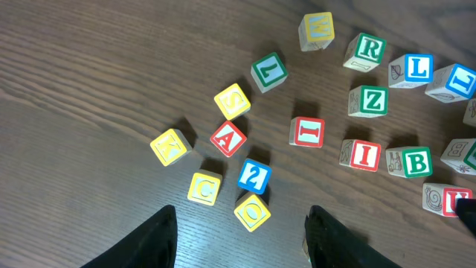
The horizontal and vertical correction to target the block at pixel (451, 88) is 228 millimetres right and 4 millimetres up.
The forward offset of the block at pixel (451, 88) from the gripper's fingertips along the approach axis is 182 millimetres.
Compared with the fingertips, the yellow cube at pixel (232, 100) sits off to the side by 7 millimetres left.
The photo places the yellow cube at pixel (232, 100) at a depth of 259 millimetres.
